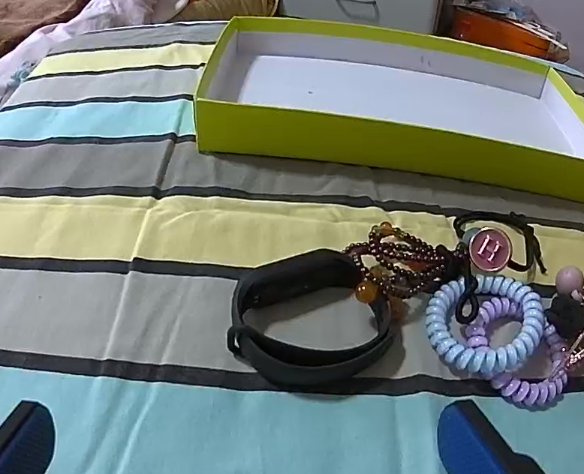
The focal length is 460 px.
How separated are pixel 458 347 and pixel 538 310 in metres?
0.042

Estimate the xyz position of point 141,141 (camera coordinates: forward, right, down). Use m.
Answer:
(0.267, -0.090, -0.059)

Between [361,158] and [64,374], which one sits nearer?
[64,374]

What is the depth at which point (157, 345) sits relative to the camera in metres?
0.172

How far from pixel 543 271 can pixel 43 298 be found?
0.799 ft

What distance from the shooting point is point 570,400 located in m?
0.166

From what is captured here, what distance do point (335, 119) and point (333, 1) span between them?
928 mm

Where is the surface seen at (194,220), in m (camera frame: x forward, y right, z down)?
(0.220, -0.047, -0.008)

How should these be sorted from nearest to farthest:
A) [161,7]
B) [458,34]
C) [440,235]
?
1. [440,235]
2. [161,7]
3. [458,34]

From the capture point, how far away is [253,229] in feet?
0.723

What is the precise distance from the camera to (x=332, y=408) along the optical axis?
0.525 ft

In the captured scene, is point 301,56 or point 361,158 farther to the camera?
point 301,56

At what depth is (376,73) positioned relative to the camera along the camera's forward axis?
347 millimetres

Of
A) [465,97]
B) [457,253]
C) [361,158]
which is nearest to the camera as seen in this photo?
[457,253]

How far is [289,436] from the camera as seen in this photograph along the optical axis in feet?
0.497

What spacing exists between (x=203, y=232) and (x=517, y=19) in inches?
52.31

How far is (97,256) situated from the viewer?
0.201 m

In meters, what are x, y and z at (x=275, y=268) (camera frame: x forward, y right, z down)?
(0.184, -0.006, 0.013)

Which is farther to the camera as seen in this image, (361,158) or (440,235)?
(361,158)

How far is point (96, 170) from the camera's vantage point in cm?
24.5

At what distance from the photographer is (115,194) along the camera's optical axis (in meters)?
0.232

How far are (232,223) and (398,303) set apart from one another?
87 millimetres

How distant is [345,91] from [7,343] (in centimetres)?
26.8
